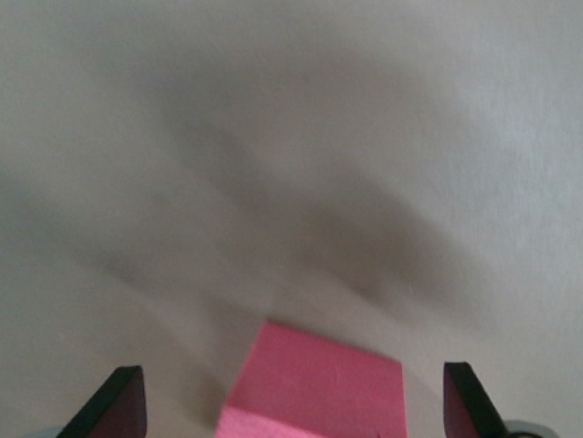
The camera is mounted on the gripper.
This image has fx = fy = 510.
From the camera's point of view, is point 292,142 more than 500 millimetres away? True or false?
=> false
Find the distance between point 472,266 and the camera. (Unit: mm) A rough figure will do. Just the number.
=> 193
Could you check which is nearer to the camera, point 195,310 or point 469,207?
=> point 469,207
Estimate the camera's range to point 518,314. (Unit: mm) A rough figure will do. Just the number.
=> 194
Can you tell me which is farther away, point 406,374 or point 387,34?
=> point 406,374
